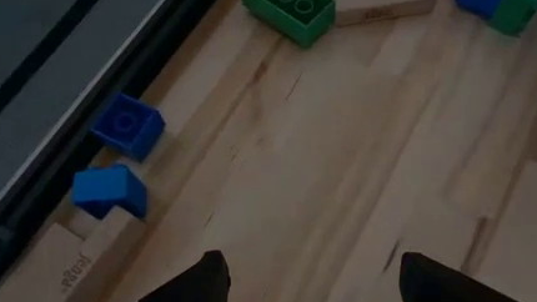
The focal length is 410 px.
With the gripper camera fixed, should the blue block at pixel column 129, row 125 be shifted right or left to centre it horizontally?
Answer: Right
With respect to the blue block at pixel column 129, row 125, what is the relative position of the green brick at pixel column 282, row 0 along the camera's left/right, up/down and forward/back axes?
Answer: Right 100 mm / up 91 mm / forward 19 mm
